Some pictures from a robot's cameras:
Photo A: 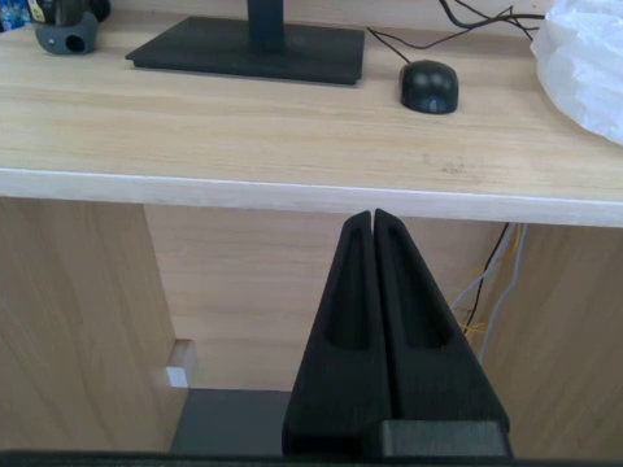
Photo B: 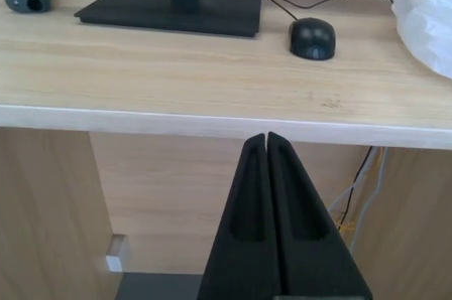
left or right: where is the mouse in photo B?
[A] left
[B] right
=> B
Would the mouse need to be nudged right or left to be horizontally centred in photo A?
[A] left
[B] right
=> A
